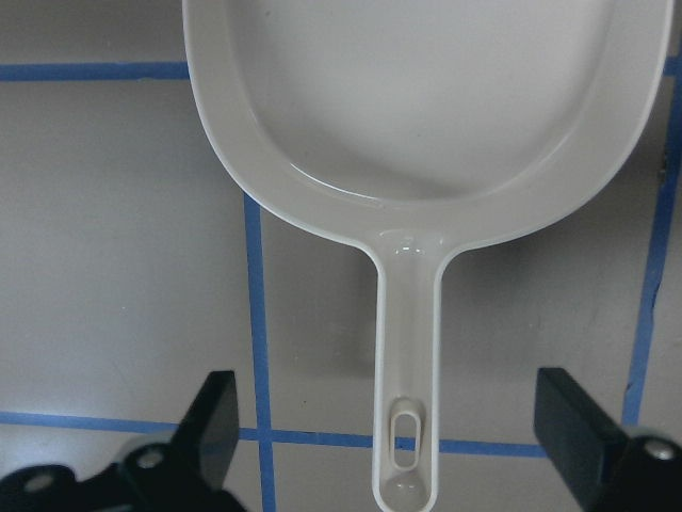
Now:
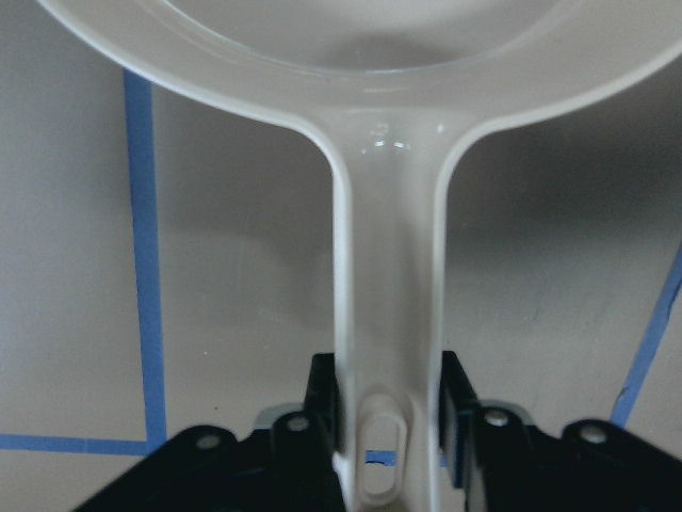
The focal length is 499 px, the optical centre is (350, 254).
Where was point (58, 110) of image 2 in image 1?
[205, 200]
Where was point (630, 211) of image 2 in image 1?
[599, 238]
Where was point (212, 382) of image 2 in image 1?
[302, 381]
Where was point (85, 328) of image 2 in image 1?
[218, 342]
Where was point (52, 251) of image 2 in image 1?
[199, 289]
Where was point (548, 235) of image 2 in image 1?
[537, 260]
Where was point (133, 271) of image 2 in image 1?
[248, 301]
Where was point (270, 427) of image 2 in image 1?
on the gripper
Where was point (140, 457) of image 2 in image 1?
[252, 442]
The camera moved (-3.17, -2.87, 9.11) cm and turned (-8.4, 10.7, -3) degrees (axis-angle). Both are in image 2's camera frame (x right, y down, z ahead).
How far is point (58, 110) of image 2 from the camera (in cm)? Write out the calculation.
In image 1: (205, 200)
Lens distortion: small
Without the rotation = (205, 200) rotated by (8.4, -10.7, 3) degrees = (96, 106)
Disparity in x = 96 - 58 = 38 px
Pixels from centre = 96 - 350 = -254 px
Depth = (focal length * move right - pixels from centre * move ahead) / disparity = (499 * (-3.17) - (-254) * 9.11) / 38 = (-1581.83 - (-2313.94)) / 38 = 732.11 / 38 = 19.3 cm
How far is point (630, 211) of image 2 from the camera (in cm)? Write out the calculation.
In image 1: (599, 238)
Lens distortion: small
Without the rotation = (599, 238) rotated by (8.4, -10.7, 3) degrees = (496, 178)
Disparity in x = 496 - 630 = -134 px
Pixels from centre = 496 - 350 = 146 px
Depth = (focal length * move right - pixels from centre * move ahead) / disparity = (499 * (-3.17) - 146 * 9.11) / (-134) = (-1581.83 - 1330.06) / (-134) = -2911.89 / (-134) = 21.7 cm
